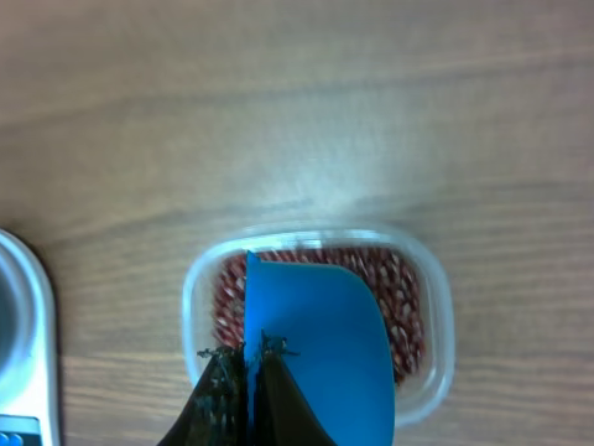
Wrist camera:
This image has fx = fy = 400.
Question: Pixel (277, 25) or pixel (397, 335), farther from camera?
Answer: Of pixel (277, 25) and pixel (397, 335), the camera is farther from pixel (277, 25).

Question: depth of pixel (531, 191)
Answer: From the viewpoint of this photo, pixel (531, 191) is 296 millimetres away.

Question: Depth to pixel (100, 264), please.
Answer: Judging by eye, pixel (100, 264) is 330 millimetres from the camera.

Question: Tell me the distance from the viewpoint to pixel (235, 42).
Answer: Pixel (235, 42) sits 320 millimetres from the camera.

Question: Report the depth value at pixel (562, 335).
Answer: The estimated depth of pixel (562, 335) from the camera is 294 millimetres.

Question: depth from camera for pixel (93, 290)
Answer: The estimated depth of pixel (93, 290) from the camera is 330 millimetres.

